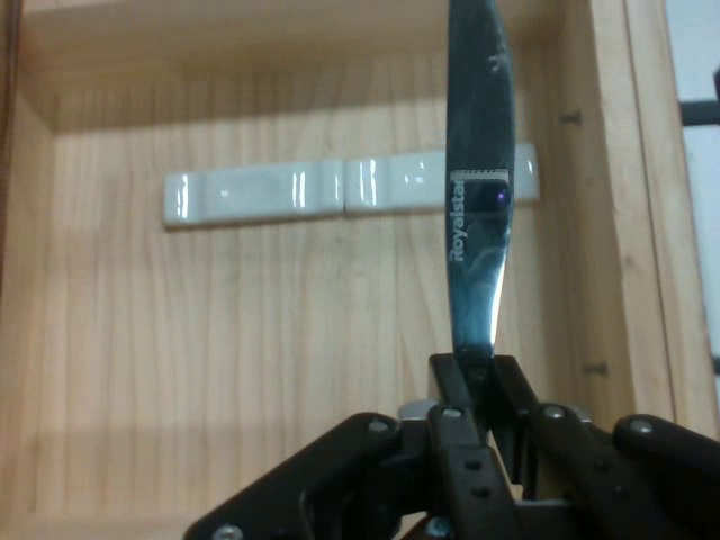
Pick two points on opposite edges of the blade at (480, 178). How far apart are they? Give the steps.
True size ≈ 1.6 cm
Edge pixels: (447, 178), (512, 179)
Apparent size = sqrt((512 - 447)^2 + (179 - 178)^2) = 65 px
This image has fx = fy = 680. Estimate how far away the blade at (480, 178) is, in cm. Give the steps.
Distance = focal length * true size / apparent size = 680 * 1.6 / 65 = 16.7 cm
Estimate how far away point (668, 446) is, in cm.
12.6
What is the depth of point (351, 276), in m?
0.405
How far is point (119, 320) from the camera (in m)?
0.422
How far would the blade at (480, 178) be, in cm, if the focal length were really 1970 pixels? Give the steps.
Distance = focal length * true size / apparent size = 1970 * 1.6 / 65 = 48.5 cm
